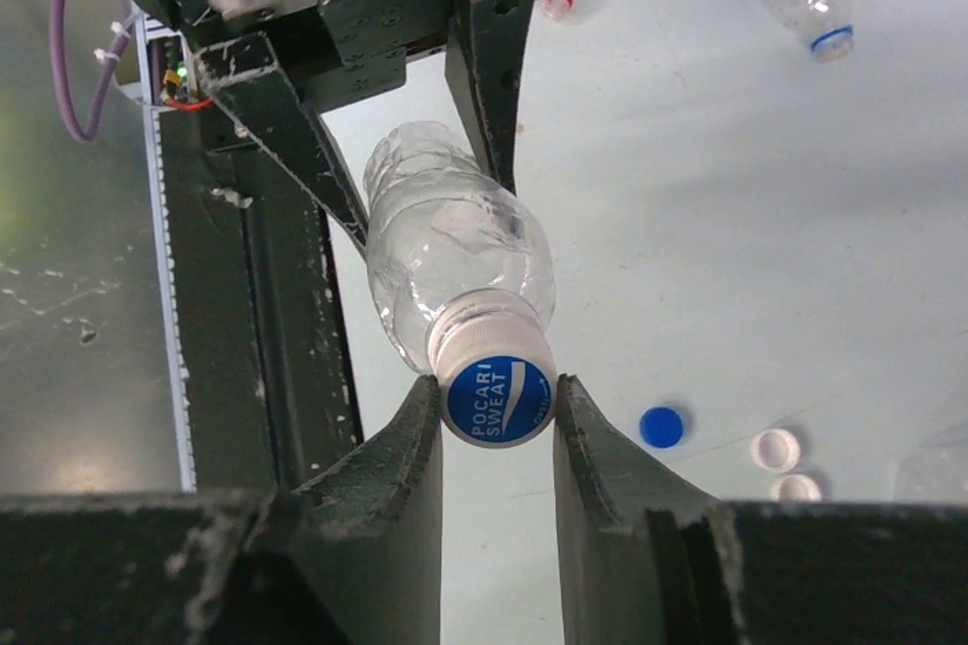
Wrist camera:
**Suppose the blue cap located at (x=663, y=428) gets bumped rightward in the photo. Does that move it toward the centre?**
No

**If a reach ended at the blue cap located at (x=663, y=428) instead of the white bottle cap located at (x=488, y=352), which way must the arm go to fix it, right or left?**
Left

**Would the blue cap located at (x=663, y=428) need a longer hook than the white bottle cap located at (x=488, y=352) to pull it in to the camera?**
Yes

